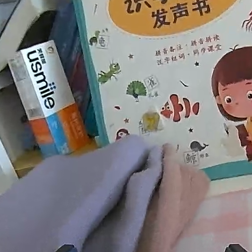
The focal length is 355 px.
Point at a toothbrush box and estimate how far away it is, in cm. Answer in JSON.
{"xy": [47, 98], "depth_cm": 41.9}
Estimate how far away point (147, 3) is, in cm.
33.7
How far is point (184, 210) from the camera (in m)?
0.281
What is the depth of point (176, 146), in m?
0.350
